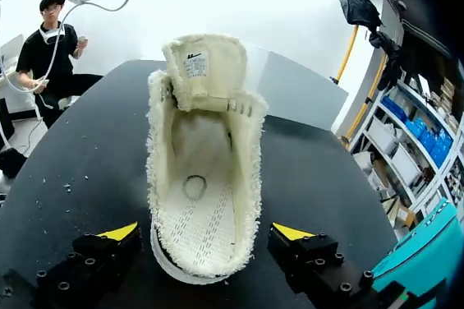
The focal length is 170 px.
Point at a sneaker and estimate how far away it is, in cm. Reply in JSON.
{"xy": [202, 160], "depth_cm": 19.5}
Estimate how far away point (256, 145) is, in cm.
12.0
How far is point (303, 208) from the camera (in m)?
0.190
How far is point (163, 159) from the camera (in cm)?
13.5
